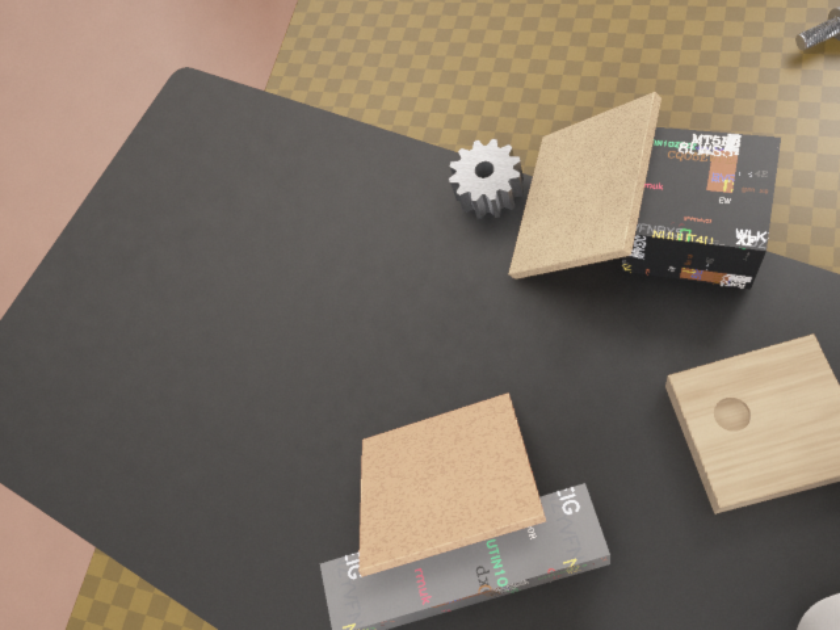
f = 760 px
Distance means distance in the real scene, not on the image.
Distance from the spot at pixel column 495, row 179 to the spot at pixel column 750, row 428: 18.7 cm
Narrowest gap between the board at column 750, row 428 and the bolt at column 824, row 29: 17.7 cm
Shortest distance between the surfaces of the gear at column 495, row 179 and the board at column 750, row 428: 13.3 cm
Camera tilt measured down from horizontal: 64 deg
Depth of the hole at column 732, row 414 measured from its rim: 0.4 cm
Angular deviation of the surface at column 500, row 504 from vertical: 52 deg
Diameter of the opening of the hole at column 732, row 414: 1.6 cm
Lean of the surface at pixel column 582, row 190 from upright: 52 deg
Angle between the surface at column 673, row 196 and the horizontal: 0 deg
